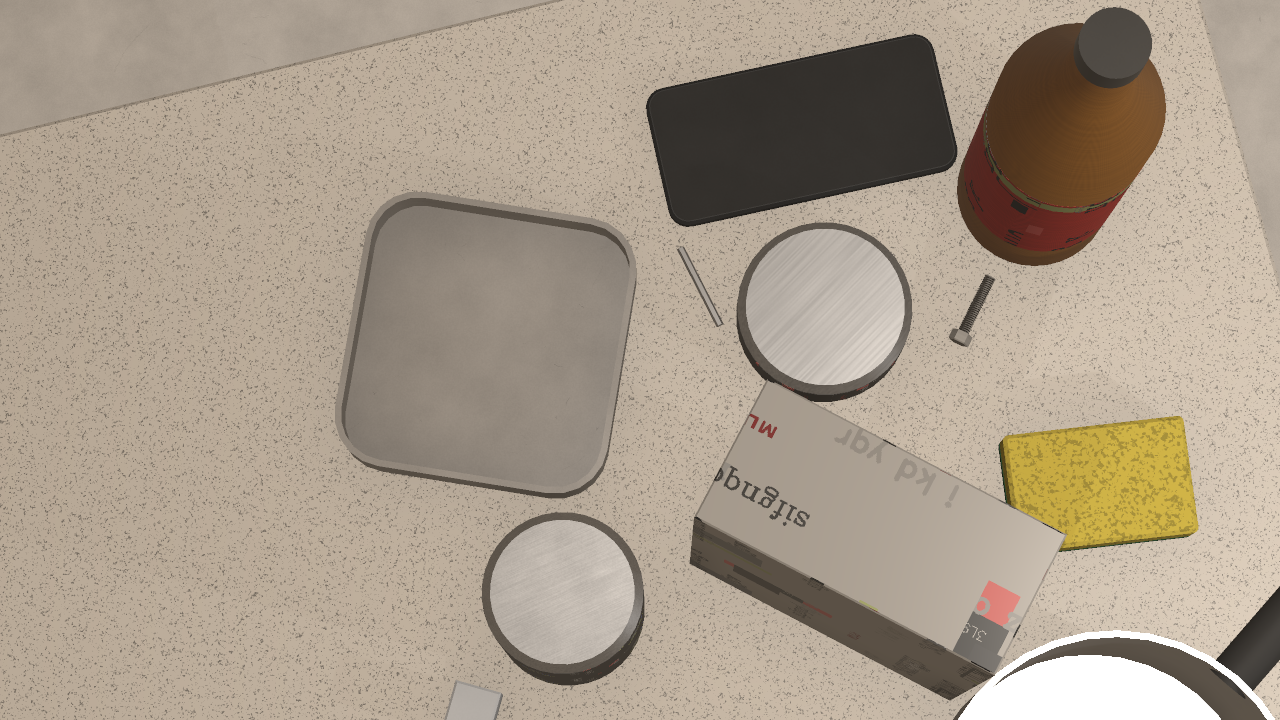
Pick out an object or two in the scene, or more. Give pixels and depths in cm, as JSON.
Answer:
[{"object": "phone", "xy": [801, 130], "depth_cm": 164.1}]

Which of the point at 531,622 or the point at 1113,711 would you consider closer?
the point at 531,622

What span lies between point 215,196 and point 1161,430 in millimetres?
481

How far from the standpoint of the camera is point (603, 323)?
5.355 feet

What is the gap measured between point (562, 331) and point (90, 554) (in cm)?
25.6

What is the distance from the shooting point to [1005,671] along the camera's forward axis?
4.965 ft

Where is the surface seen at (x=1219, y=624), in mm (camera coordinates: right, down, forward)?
(283, 129, 1611)

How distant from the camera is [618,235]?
1.618 metres

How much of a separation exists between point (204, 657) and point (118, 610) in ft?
0.159

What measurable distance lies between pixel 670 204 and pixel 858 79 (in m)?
0.113

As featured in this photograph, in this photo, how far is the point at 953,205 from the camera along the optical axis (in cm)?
164.3

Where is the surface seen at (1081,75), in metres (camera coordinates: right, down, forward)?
(0.183, -0.118, 1.365)

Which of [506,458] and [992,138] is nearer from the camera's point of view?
[992,138]

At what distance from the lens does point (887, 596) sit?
1.392m

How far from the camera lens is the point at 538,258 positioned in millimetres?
1637

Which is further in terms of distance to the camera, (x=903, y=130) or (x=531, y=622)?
(x=903, y=130)

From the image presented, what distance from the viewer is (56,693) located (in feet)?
5.281

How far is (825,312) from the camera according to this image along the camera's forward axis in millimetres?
1600
